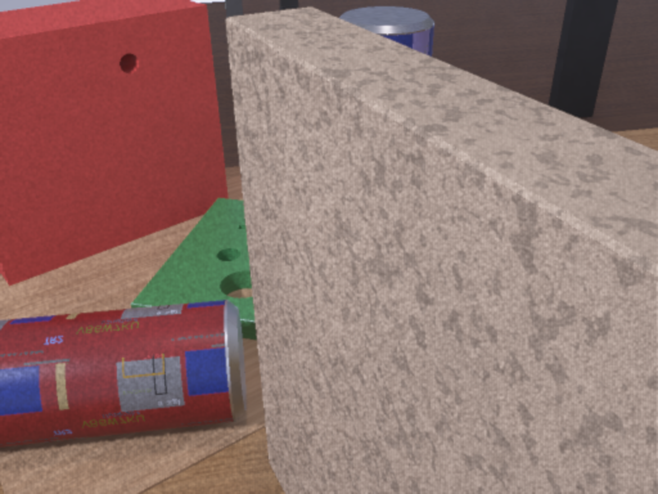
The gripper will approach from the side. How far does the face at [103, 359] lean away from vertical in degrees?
53
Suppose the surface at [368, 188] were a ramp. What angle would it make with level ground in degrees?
90
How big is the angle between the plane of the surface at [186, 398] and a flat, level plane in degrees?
79
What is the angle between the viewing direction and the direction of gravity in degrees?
58
